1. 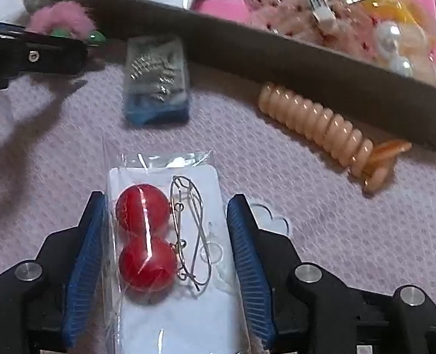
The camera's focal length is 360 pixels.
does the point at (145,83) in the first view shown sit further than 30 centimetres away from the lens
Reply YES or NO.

NO

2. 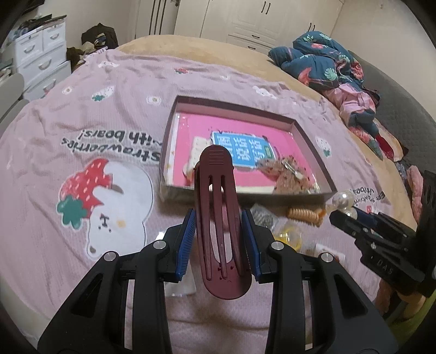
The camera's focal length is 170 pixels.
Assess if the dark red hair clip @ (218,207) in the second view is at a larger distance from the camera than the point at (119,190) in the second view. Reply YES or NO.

NO

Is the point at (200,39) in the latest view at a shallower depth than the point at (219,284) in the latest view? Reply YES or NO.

NO

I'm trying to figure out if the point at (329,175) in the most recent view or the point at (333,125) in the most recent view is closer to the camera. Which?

The point at (329,175) in the most recent view

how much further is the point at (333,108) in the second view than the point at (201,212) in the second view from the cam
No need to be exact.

68 centimetres

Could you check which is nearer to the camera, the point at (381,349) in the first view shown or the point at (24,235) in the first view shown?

The point at (381,349) in the first view shown

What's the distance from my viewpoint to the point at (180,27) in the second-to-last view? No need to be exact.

18 centimetres

